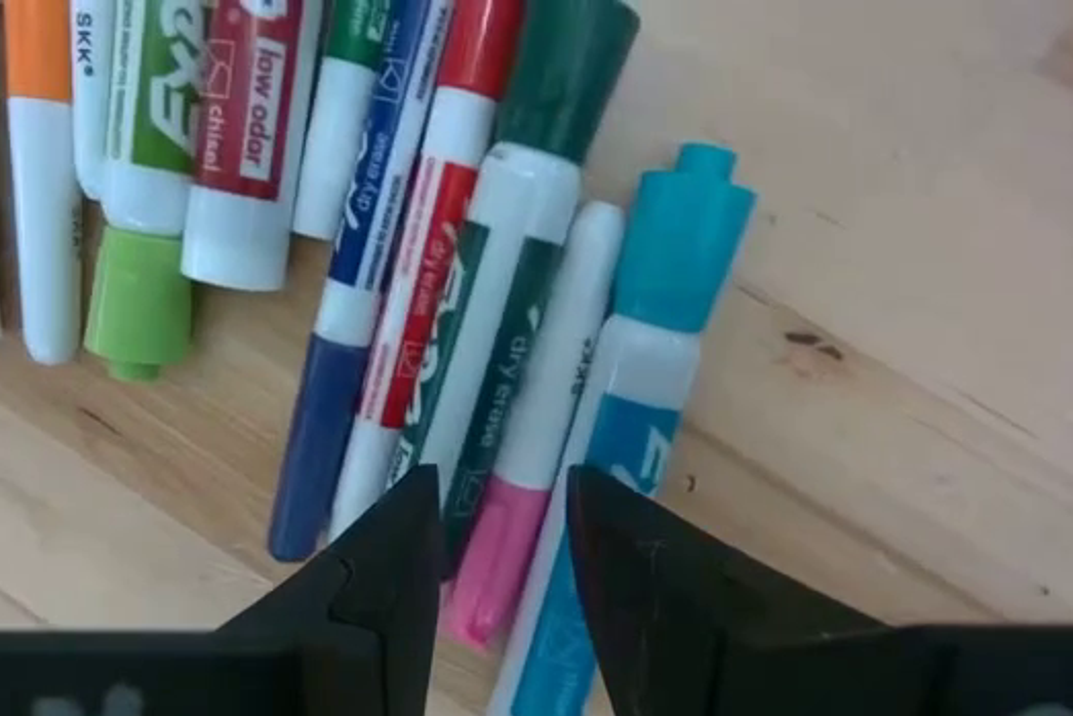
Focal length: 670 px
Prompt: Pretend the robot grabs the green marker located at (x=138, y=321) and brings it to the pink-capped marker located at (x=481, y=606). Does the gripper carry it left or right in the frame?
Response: right

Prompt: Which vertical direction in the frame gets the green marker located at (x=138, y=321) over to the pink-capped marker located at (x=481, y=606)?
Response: down

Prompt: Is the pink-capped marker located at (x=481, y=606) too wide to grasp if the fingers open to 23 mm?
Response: no

